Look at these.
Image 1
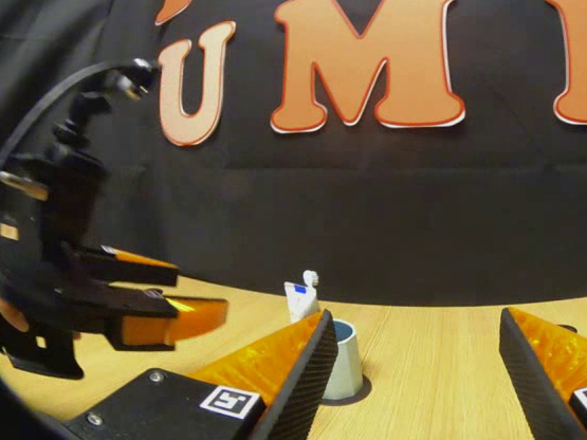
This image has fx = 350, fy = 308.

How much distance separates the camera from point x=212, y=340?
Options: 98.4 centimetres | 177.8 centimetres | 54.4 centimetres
54.4 centimetres
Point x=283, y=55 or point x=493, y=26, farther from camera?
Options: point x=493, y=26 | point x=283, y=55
point x=283, y=55
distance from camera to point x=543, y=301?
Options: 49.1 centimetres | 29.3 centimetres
49.1 centimetres
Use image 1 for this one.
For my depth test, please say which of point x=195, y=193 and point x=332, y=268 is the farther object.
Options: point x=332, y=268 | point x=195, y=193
point x=195, y=193
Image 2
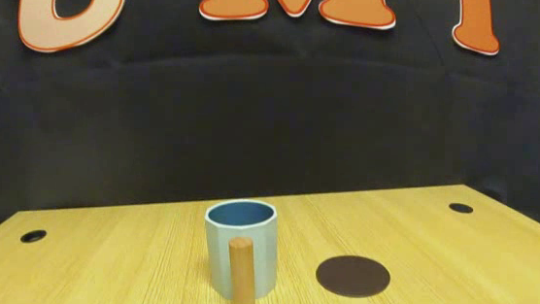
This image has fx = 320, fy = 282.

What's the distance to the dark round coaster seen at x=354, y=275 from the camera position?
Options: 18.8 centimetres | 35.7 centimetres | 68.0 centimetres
35.7 centimetres
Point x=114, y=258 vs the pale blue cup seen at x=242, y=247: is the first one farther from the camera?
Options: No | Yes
Yes
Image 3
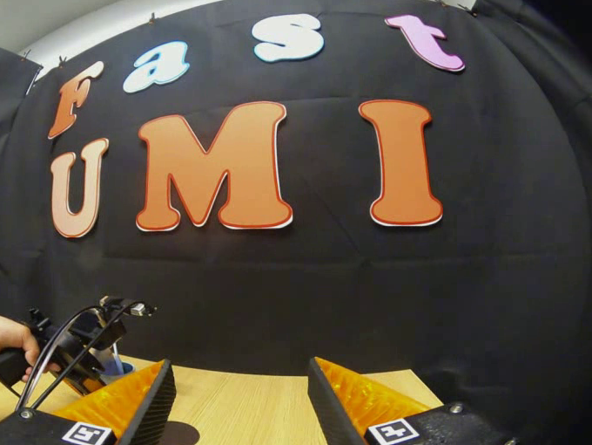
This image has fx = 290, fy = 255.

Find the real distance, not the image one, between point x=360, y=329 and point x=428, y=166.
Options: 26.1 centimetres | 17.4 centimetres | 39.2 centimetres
39.2 centimetres
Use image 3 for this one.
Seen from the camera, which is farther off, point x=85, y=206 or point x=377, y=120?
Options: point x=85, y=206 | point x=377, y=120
point x=85, y=206
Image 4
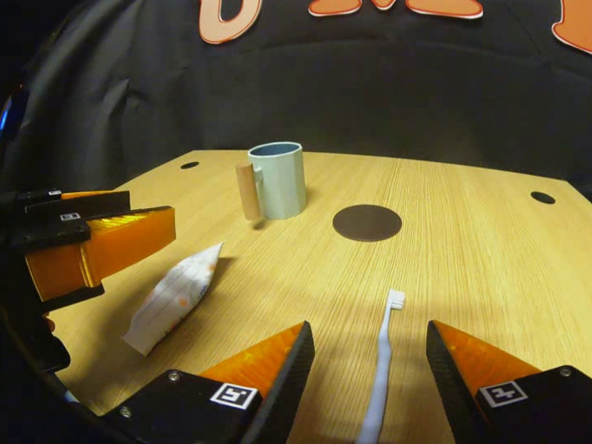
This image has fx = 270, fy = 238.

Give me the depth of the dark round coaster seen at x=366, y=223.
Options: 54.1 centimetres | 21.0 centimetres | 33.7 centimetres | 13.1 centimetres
33.7 centimetres
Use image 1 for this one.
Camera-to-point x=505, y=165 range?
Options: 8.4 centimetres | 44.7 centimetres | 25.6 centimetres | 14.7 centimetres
44.7 centimetres
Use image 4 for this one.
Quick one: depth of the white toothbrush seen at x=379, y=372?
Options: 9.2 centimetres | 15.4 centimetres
15.4 centimetres
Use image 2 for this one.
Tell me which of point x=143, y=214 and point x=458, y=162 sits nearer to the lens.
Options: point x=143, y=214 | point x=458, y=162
point x=143, y=214
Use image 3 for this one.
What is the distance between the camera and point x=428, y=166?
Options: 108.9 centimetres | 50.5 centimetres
50.5 centimetres
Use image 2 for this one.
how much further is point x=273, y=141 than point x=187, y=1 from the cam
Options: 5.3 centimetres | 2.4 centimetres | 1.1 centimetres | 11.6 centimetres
11.6 centimetres
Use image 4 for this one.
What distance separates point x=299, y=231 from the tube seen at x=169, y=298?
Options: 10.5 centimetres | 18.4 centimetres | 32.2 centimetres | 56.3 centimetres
18.4 centimetres
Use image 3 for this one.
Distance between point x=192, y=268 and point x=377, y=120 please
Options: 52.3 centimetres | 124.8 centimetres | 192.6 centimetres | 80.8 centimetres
52.3 centimetres
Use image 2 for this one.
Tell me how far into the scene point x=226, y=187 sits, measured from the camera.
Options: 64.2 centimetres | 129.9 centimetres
64.2 centimetres
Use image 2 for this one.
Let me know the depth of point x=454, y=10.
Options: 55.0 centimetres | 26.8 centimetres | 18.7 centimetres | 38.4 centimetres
55.0 centimetres
